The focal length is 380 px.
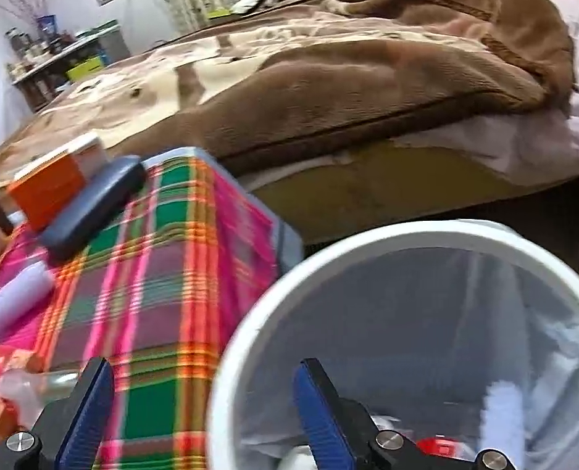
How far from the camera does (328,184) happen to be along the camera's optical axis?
61.6 centimetres

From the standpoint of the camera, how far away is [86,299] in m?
0.273

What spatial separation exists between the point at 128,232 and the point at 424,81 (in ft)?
1.582

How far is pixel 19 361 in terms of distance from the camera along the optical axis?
21.2 cm

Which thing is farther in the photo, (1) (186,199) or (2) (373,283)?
(1) (186,199)

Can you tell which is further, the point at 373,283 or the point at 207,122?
the point at 207,122

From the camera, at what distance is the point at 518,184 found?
0.558m

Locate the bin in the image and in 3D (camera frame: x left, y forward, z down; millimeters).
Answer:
(425, 259), at (-96, 254, 15)

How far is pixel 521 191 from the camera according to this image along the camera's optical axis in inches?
23.29

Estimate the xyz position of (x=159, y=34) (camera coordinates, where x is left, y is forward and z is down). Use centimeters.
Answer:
(82.9, 232.4, -145.4)

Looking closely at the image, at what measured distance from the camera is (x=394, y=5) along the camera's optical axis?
3.397 feet

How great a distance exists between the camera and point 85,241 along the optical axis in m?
0.340

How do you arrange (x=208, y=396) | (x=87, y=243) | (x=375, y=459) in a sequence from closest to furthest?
(x=375, y=459)
(x=208, y=396)
(x=87, y=243)

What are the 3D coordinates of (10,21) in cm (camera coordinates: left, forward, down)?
(185.2, 187.9, -164.5)

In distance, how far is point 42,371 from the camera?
0.222 meters

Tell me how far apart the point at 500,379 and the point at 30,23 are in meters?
3.106

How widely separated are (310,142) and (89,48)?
2.222m

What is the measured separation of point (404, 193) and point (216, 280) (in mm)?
444
